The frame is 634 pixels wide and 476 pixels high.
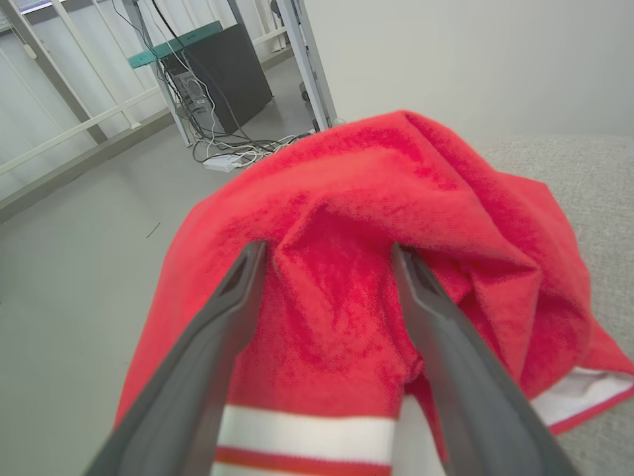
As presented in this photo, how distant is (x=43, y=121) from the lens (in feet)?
5.824

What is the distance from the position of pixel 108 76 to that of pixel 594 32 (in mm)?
2292

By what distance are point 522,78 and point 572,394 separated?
0.540 m

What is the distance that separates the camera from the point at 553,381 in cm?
10.9

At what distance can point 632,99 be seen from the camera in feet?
1.341

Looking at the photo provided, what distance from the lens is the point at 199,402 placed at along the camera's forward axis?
6.3 cm

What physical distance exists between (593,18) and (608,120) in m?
0.149

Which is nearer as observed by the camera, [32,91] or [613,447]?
[613,447]

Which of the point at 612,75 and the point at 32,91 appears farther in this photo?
the point at 32,91

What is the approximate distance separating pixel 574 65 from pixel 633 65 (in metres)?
0.071

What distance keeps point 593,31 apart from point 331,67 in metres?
0.505

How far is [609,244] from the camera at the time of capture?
0.173 meters

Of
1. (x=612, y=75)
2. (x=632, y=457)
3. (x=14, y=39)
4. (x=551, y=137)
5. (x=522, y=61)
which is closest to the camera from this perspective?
(x=632, y=457)

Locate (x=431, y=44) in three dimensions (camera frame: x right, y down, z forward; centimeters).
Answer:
(20.6, -34.8, 55.6)

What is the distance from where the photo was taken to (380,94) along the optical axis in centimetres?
70.5

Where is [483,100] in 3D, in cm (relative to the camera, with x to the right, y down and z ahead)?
(29.9, -24.9, 55.5)

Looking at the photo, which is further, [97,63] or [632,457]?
[97,63]

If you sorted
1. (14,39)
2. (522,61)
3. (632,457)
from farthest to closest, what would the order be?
(14,39)
(522,61)
(632,457)

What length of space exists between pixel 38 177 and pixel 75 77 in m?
0.654

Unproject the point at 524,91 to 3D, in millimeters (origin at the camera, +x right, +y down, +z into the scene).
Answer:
(342, -242, 499)

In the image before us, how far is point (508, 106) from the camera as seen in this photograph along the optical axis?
0.532m

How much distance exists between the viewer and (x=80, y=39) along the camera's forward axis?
77.96 inches

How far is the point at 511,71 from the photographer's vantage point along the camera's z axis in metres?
0.495
